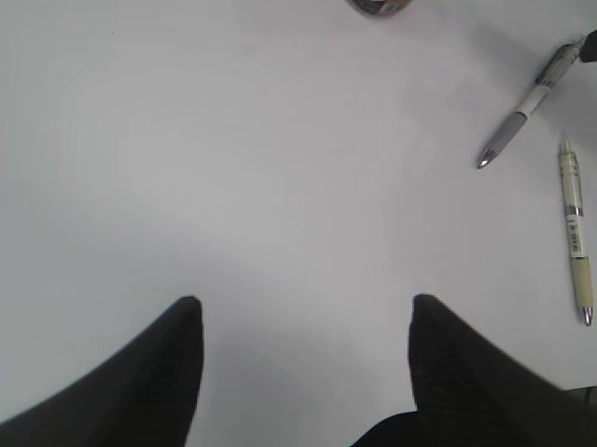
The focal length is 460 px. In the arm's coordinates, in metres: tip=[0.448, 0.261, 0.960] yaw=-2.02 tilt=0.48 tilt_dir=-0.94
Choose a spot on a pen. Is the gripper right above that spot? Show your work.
Pen: at (569, 163)
Going straight down, the gripper lands at: (236, 270)
Gap right in the image ≈ 0.253 m
Gap up in the image ≈ 0.081 m
Image right, in the arm's axes = (cos(yaw), sin(yaw)) = (cos(-2.02), sin(-2.02)) = (-0.434, -0.901)
Image up, in the arm's axes = (-sin(yaw), cos(yaw)) = (0.901, -0.434)
Move = gap right × image right + gap up × image up = 0.253 × (-0.434, -0.901) + 0.081 × (0.901, -0.434) = (-0.037, -0.263) m
Target = tip + move = (0.448, 0.261) + (-0.037, -0.263) = (0.411, -0.002) m
Length of the move = √((-0.037)² + (-0.263)²) = 0.266 m
Lined up (within 0.02 m)? 0.266 ≥ 0.02, so no
